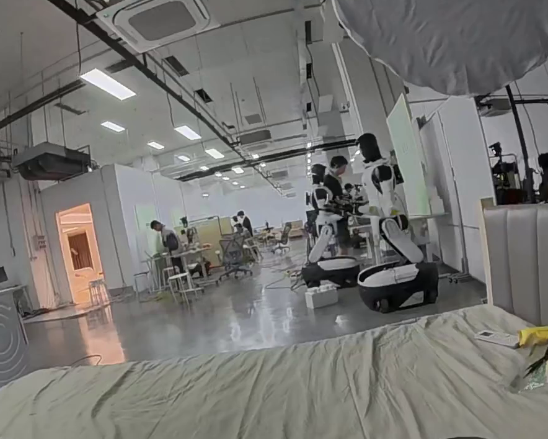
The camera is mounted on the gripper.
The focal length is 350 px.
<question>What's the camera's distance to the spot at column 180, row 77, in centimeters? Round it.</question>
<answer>roughly 762 cm</answer>
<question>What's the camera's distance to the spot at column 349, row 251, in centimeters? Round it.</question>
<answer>roughly 447 cm</answer>
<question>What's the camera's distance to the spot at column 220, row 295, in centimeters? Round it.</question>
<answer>roughly 540 cm</answer>
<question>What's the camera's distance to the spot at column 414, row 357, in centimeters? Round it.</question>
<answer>roughly 86 cm</answer>
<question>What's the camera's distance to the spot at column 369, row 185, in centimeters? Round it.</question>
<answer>roughly 307 cm</answer>
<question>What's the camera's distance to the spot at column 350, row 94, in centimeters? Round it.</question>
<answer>roughly 608 cm</answer>
